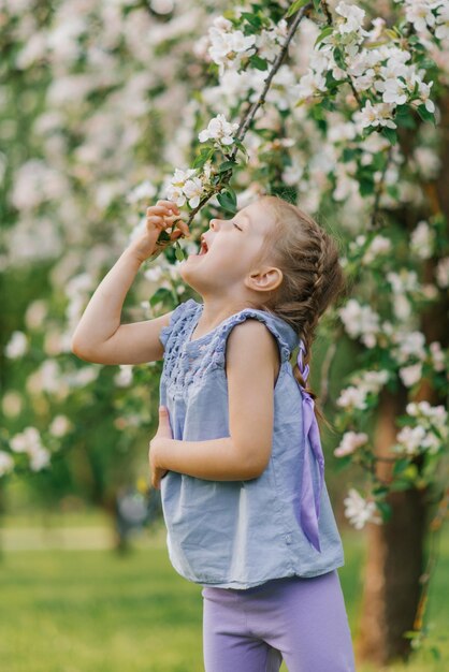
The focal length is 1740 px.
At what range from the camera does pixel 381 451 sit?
8379 millimetres

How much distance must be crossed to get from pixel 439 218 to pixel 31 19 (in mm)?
3266

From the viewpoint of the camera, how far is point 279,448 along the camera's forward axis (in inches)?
128

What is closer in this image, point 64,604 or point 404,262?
point 404,262

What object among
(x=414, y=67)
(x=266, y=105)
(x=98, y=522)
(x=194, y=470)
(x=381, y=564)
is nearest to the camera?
(x=194, y=470)

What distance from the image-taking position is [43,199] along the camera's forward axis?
402 inches

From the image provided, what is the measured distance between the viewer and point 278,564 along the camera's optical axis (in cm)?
311

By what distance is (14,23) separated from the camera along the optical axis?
8277 mm

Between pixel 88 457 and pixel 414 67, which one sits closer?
pixel 414 67

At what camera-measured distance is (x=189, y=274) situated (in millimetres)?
3350

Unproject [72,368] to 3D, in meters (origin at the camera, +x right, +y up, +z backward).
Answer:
(-0.67, -0.14, -7.67)

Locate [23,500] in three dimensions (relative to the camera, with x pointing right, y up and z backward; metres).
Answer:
(-4.98, -4.07, -42.94)

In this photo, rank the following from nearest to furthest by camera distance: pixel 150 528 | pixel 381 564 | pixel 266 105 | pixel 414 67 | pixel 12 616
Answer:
pixel 414 67 < pixel 266 105 < pixel 150 528 < pixel 381 564 < pixel 12 616

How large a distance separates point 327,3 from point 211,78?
2.75m

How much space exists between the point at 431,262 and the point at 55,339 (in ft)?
6.18

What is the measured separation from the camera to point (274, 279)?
3278 mm

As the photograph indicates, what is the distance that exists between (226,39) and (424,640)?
206cm

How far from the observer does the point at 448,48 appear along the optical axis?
6238mm

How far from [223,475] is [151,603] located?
9.92m

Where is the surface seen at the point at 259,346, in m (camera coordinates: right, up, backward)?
(0.06, -0.02, -3.16)

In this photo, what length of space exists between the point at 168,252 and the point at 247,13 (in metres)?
0.82

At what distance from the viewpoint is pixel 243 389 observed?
311cm

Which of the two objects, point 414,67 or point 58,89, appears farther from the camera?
point 58,89
